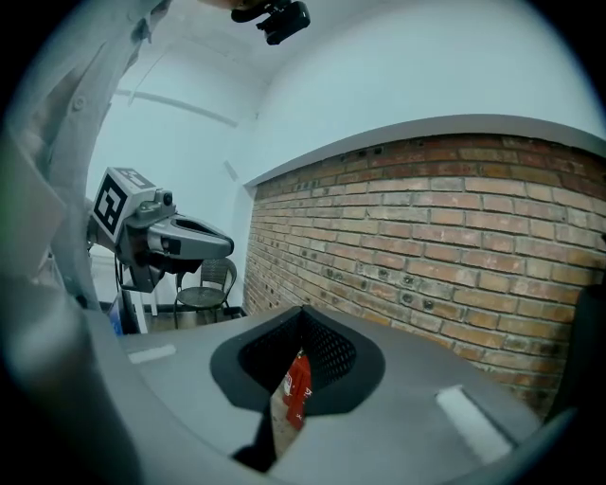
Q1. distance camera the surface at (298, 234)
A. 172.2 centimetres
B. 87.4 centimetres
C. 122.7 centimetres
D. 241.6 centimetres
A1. B. 87.4 centimetres

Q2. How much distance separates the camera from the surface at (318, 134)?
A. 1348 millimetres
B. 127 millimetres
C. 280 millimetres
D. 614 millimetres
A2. D. 614 millimetres

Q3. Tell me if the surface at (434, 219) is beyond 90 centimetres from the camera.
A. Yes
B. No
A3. B. No

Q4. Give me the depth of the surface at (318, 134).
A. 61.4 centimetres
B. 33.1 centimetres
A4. A. 61.4 centimetres

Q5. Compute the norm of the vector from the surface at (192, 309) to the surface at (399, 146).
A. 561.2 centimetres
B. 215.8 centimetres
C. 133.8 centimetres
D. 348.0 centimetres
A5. B. 215.8 centimetres

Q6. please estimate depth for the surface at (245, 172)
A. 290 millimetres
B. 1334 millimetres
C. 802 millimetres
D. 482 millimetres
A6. B. 1334 millimetres

